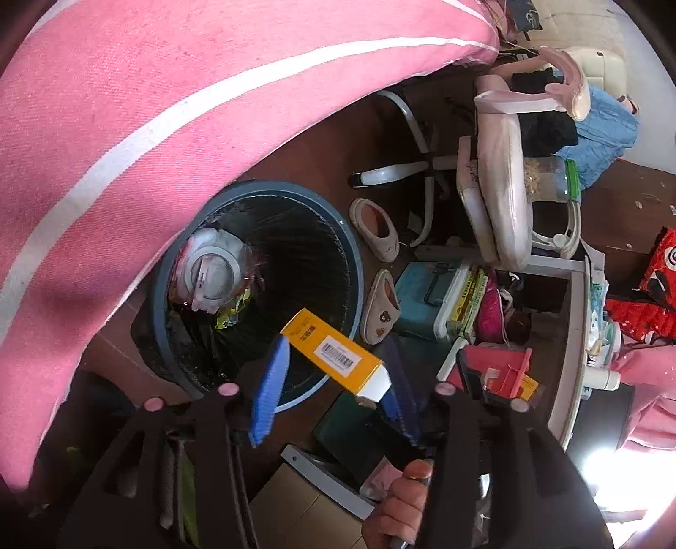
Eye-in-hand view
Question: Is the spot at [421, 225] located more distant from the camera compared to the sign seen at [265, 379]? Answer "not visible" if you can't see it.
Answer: not visible

Question: Where in the image can you see a pink striped bed? Answer "not visible" if you can't see it.
Answer: [169, 105]

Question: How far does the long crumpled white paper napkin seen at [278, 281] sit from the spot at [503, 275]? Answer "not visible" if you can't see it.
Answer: not visible

Question: From the camera, how far is the spot at [388, 303]?
Answer: Approximately 863 millimeters.

Question: Which one's further back, the spot at [192, 151] or the spot at [481, 291]?
Answer: The spot at [481, 291].

Question: In this image, is the pale office chair seen at [499, 189] over 300 millimeters away from the camera? Answer "not visible" if you can't see it.
Answer: Yes.

Question: Find out if the dark blue bin seen at [353, 270] is farther than 200 millimeters from the camera
Answer "not visible" if you can't see it.
Answer: Yes.

